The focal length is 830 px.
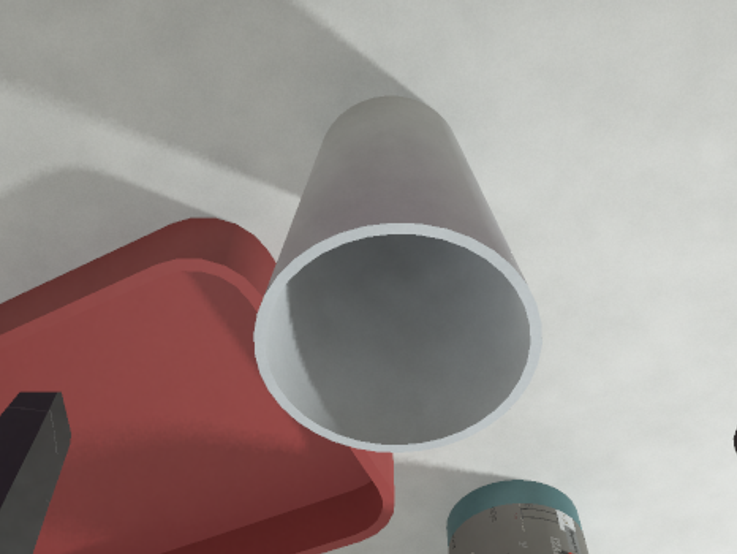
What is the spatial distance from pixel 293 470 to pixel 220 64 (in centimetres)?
19.8

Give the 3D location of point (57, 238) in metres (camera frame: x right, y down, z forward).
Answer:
(-0.125, -0.016, 0.332)

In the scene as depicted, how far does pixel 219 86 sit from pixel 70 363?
0.147 metres

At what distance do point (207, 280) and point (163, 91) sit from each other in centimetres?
8.0

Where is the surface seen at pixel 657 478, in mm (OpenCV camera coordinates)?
(139, 97, 404)

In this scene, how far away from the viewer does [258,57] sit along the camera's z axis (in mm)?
293

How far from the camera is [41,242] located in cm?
33.3

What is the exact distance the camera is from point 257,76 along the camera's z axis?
297mm

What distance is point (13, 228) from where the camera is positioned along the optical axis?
1.082ft

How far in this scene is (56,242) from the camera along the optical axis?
33.3 cm

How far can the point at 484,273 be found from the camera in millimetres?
263

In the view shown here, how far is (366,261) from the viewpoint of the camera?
0.303 metres

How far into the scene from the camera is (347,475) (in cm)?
40.0
